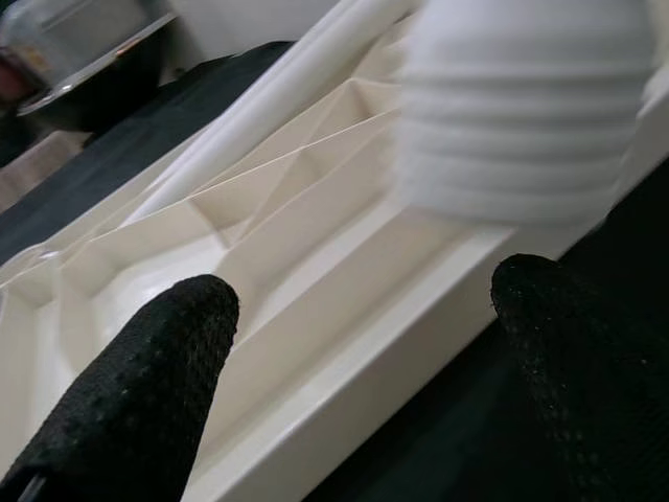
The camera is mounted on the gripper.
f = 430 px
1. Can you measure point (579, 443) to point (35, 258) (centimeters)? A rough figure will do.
44 centimetres
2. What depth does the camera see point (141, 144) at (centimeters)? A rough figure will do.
61 centimetres
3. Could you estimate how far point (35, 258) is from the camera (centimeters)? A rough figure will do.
38 centimetres
